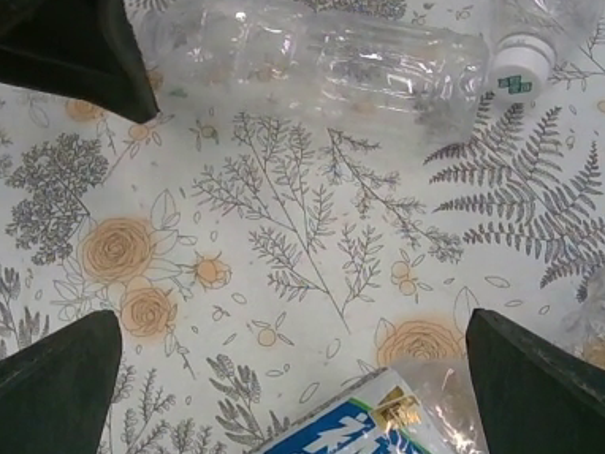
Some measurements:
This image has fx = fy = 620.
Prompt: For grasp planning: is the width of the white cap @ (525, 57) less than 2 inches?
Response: yes

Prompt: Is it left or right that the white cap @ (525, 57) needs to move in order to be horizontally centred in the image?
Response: left

